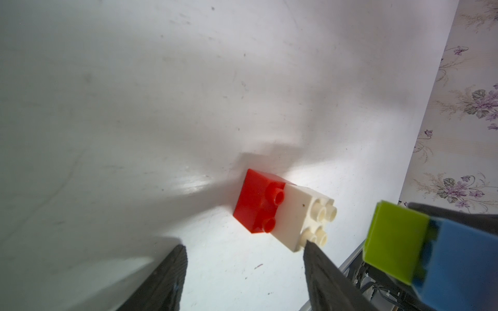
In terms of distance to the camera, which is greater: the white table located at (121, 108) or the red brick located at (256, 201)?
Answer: The red brick
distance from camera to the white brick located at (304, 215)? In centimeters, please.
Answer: 9.5 centimetres
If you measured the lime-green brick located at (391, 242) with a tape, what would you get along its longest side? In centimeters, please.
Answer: 3.1 centimetres
